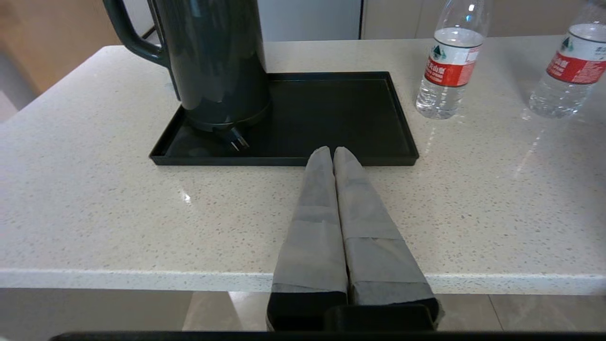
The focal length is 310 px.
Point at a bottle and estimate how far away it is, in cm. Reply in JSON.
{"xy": [461, 30], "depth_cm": 38.1}
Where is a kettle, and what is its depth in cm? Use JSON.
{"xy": [209, 53], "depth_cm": 38.2}
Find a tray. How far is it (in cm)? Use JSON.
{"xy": [337, 109], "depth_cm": 49.5}
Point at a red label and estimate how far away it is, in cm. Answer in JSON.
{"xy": [573, 70], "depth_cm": 41.0}
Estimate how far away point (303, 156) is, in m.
0.414
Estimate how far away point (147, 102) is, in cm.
54.1
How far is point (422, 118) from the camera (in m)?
0.480
